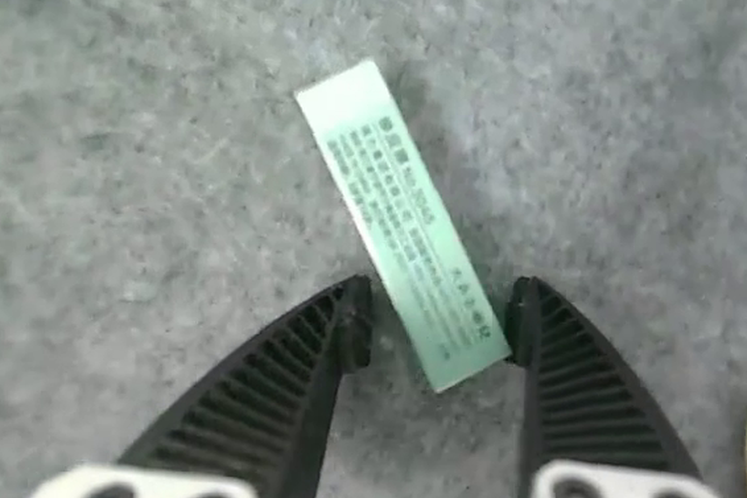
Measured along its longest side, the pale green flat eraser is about 6.5 cm.
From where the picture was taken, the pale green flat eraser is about 11.6 cm away.
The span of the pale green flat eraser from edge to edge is 1.7 cm.
